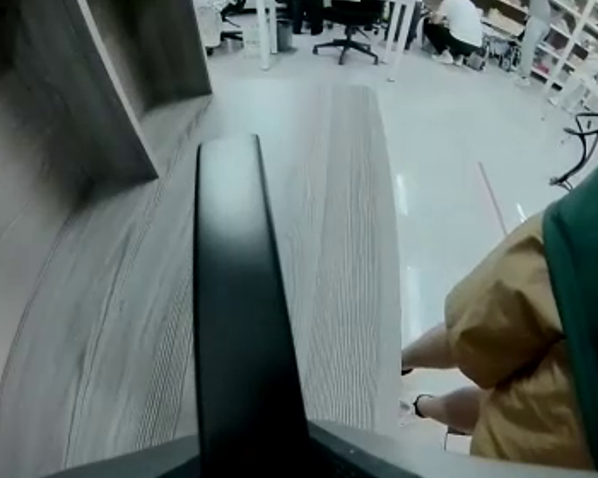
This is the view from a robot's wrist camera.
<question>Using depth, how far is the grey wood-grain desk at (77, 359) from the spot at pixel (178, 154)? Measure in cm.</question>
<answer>27.7</answer>
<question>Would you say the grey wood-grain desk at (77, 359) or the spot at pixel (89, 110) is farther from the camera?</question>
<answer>spot at pixel (89, 110)</answer>
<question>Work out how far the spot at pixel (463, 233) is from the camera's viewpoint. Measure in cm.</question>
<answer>126.4</answer>
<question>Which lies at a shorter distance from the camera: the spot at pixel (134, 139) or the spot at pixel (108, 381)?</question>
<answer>spot at pixel (108, 381)</answer>
